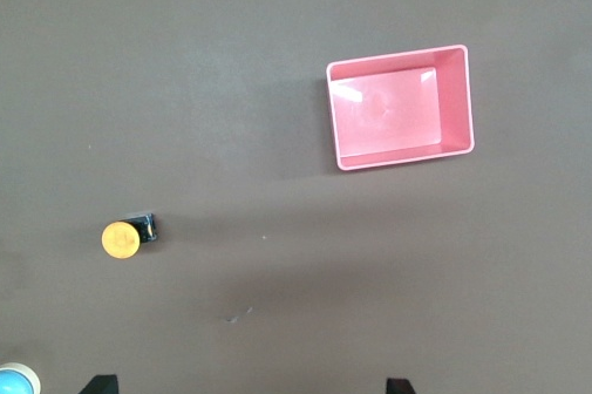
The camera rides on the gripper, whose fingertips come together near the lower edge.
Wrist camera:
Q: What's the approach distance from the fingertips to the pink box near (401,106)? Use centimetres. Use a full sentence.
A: The approach depth from the fingertips to the pink box near (401,106) is about 38.3 cm.
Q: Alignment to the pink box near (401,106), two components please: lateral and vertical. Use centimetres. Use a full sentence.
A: The end effector points straight at the pink box near (401,106) after shifting 14.8 cm to the right and 15.4 cm up.
